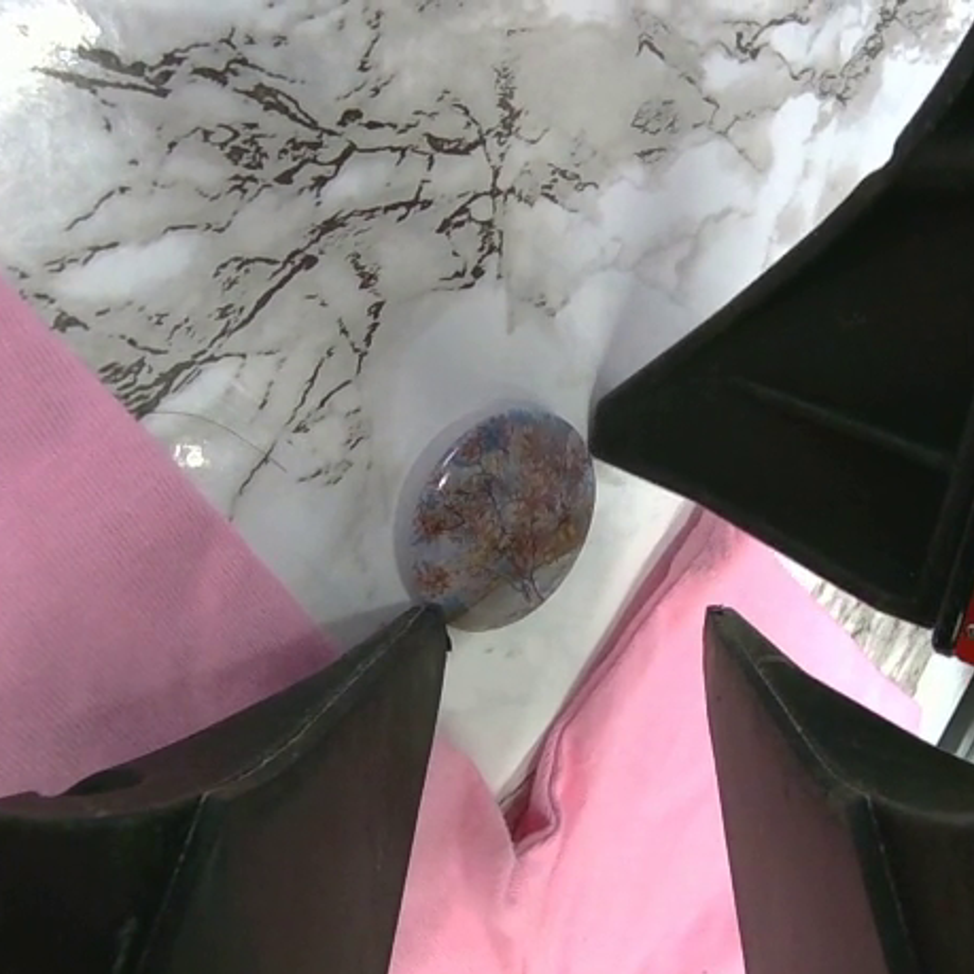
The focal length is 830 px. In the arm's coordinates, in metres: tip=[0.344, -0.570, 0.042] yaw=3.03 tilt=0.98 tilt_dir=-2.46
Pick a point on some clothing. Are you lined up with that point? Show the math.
Clothing: pixel (45, 552)
Where the gripper would land, going straight down: (505, 602)
Offset right in the image ≈ -0.073 m
Offset up in the image ≈ 0.025 m
Image right, in the arm's axes = (cos(yaw), sin(yaw)) = (cos(3.03), sin(3.03)) = (-0.994, 0.111)
Image up, in the arm's axes = (-sin(yaw), cos(yaw)) = (-0.111, -0.994)
Move = offset right × image right + offset up × image up = -0.073 × (-0.994, 0.111) + 0.025 × (-0.111, -0.994) = (0.070, -0.033) m
Target = tip + move = (0.344, -0.570) + (0.070, -0.033) = (0.414, -0.603) m
Length of the move = √(0.070² + (-0.033)²) = 0.077 m
Lined up (within 0.02 m)? 0.077 ≥ 0.02, so no
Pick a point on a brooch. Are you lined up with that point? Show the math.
Brooch: pixel (495, 516)
Where the gripper would land, going straight down: (505, 602)
Offset right in the image ≈ -0.003 m
Offset up in the image ≈ 0.018 m
Image right, in the arm's axes = (cos(yaw), sin(yaw)) = (cos(3.03), sin(3.03)) = (-0.994, 0.111)
Image up, in the arm's axes = (-sin(yaw), cos(yaw)) = (-0.111, -0.994)
Move = offset right × image right + offset up × image up = -0.003 × (-0.994, 0.111) + 0.018 × (-0.111, -0.994) = (0.001, -0.018) m
Target = tip + move = (0.344, -0.570) + (0.001, -0.018) = (0.345, -0.588) m
Length of the move = √(0.001² + (-0.018)²) = 0.018 m
Lined up (within 0.02 m)? 0.018 < 0.02, so yes
